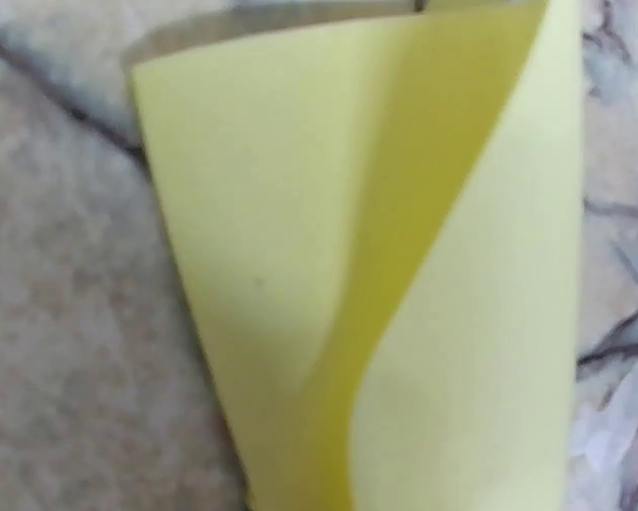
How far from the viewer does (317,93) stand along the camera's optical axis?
89mm

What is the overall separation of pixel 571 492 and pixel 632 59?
10.1 centimetres

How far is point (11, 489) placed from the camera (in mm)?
73

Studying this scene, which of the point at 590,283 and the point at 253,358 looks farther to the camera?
the point at 590,283

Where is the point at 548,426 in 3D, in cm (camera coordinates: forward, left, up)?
(9.9, -3.5, -2.7)

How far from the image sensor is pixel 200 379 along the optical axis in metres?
0.087

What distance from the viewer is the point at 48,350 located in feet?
0.249

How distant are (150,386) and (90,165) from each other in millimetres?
28

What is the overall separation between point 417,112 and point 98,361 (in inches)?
2.13

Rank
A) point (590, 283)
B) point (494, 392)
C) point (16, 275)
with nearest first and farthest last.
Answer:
point (16, 275) < point (494, 392) < point (590, 283)

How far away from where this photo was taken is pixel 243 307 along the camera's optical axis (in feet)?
0.284

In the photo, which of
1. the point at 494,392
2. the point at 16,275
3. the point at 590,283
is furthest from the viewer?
the point at 590,283

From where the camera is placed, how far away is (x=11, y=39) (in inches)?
2.81

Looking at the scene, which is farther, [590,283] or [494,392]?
[590,283]

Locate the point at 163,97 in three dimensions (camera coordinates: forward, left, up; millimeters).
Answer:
(82, 20, 20)

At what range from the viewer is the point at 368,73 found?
0.091m

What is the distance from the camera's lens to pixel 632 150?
143 mm

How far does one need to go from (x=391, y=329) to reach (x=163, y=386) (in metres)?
0.031

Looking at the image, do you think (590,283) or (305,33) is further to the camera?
(590,283)

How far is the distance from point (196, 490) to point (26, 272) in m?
0.037

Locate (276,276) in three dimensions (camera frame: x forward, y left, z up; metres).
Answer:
(0.087, 0.005, -0.003)

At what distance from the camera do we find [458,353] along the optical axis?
0.092 m

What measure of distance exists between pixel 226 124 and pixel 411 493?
0.184ft
